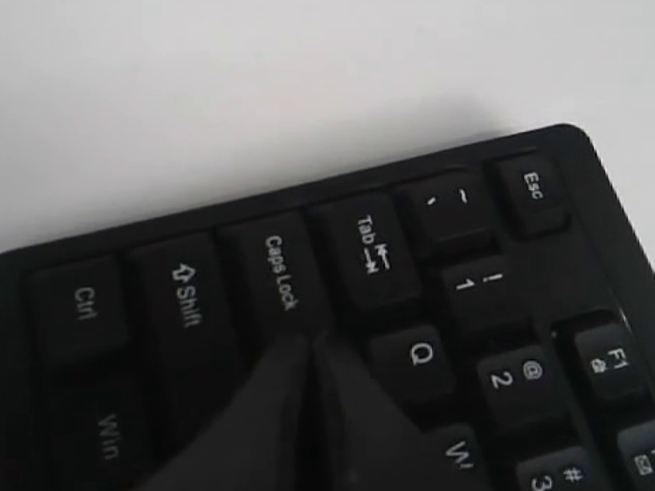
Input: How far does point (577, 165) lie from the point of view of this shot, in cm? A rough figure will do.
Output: 16
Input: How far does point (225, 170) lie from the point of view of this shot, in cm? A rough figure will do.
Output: 17
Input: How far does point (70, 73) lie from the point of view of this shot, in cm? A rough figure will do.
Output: 17
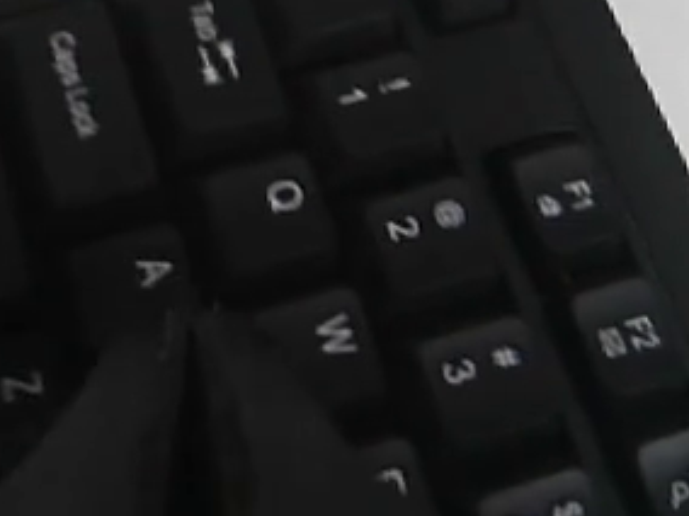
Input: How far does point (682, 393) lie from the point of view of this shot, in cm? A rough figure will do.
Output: 16
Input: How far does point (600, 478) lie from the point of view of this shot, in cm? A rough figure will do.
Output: 15
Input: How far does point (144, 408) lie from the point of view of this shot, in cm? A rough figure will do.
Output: 9
